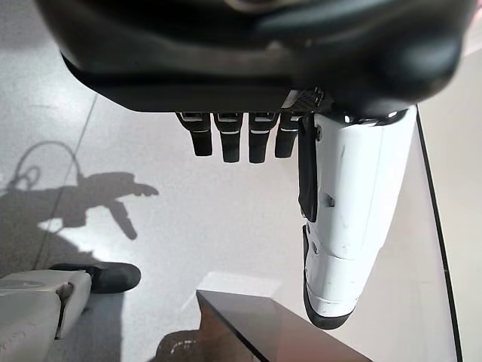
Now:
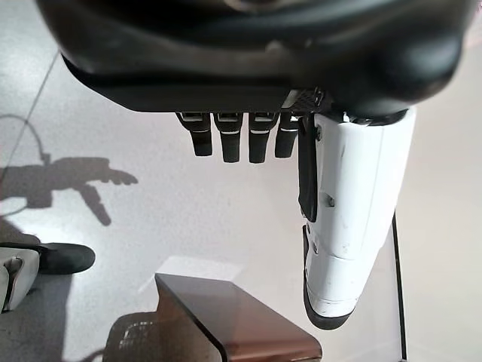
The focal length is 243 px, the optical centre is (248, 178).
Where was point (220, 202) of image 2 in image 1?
[254, 216]
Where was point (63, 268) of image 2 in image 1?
[113, 287]
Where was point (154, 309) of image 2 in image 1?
[197, 327]
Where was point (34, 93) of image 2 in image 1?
[82, 123]
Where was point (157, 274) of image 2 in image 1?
[198, 291]
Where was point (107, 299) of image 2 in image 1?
[153, 317]
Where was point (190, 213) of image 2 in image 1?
[226, 228]
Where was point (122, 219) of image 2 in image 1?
[163, 237]
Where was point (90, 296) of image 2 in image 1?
[137, 314]
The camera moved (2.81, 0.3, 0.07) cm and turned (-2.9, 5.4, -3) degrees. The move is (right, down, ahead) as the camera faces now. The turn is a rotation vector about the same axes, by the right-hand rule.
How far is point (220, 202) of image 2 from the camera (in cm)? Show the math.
In image 1: (254, 216)
Lens distortion: small
Without the rotation = (254, 216) rotated by (2.9, -5.4, 3) degrees = (229, 203)
Shift in x = 229 − 220 = 9 px, too small to triangulate
Depth by eye ≈ 74.3 cm
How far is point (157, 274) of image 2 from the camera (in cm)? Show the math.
In image 1: (198, 291)
Lens distortion: small
Without the rotation = (198, 291) rotated by (2.9, -5.4, 3) degrees = (169, 276)
Shift in x = 169 − 157 = 12 px
Pixels from centre = 169 − 248 = -79 px
Depth = (focal length × move right − pixels from centre × move ahead) / shift = (243 × 2.81 − (-79) × 0.07) / 12 = (682.83 − (-5.53)) / 12 = 688.36 / 12 = 57.4 cm
